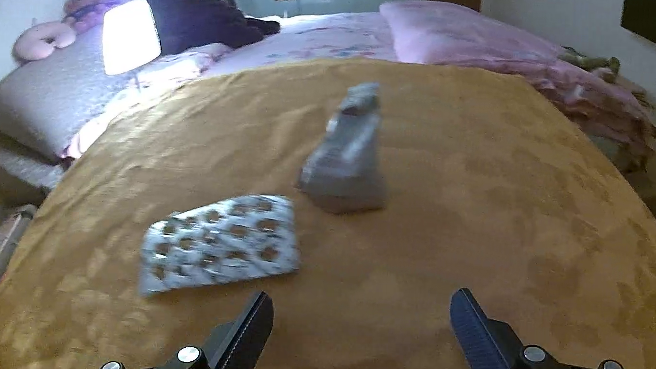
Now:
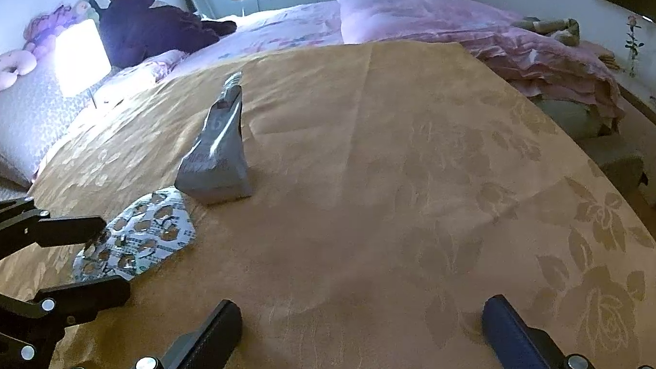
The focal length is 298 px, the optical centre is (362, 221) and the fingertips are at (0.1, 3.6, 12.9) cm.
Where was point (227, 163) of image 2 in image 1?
[368, 173]
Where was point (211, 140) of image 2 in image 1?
[342, 146]
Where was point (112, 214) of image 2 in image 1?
[204, 203]
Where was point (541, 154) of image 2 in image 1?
[610, 196]
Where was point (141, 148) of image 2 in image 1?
[226, 139]
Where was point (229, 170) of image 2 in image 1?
[371, 180]
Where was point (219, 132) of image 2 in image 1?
[352, 140]
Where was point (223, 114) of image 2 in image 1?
[352, 121]
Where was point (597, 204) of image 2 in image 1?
[650, 242]
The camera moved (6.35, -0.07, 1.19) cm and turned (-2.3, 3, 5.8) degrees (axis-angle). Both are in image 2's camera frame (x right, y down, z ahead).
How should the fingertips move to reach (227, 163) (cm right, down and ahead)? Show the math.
Same point in image 1: (368, 173)
Lens distortion: too large to triangulate
Depth by eye ≈ 14.4 cm
Right of the camera ≈ -7.2 cm
Down from the camera ≈ -3.0 cm
Offset = (right, down, depth) - fingertips = (-7.2, -3.0, 14.4) - (0.1, 3.6, 12.9) = (-7.3, -6.6, 1.5) cm
Between the fingers? no
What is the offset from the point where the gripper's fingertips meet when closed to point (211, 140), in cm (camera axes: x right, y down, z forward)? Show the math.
Same point in image 1: (342, 146)
Lens distortion: too large to triangulate
Depth by eye ≈ 14.6 cm
Right of the camera ≈ -8.4 cm
Down from the camera ≈ -4.5 cm
Offset = (right, down, depth) - fingertips = (-8.4, -4.5, 14.6) - (0.1, 3.6, 12.9) = (-8.5, -8.1, 1.7) cm
Between the fingers? no
